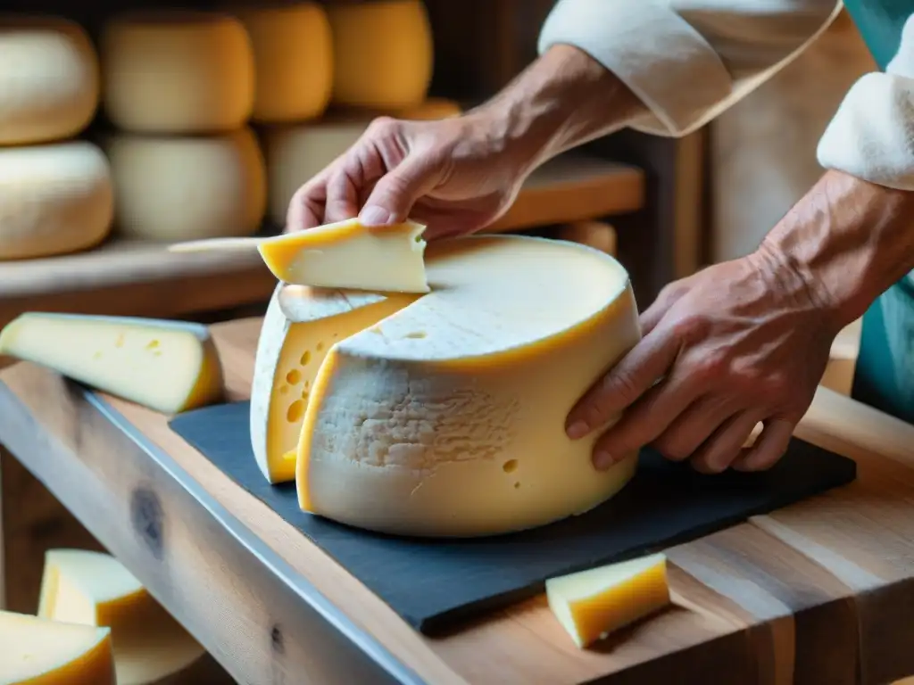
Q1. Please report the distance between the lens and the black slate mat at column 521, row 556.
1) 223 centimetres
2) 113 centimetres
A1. 2)

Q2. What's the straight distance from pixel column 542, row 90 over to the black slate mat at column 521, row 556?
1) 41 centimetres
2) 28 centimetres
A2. 1)

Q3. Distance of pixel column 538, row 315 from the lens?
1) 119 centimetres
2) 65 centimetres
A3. 1)

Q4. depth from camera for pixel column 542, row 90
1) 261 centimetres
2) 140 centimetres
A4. 2)

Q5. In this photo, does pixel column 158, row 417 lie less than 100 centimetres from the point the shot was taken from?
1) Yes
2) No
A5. 2)

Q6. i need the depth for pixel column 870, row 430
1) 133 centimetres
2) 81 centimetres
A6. 1)

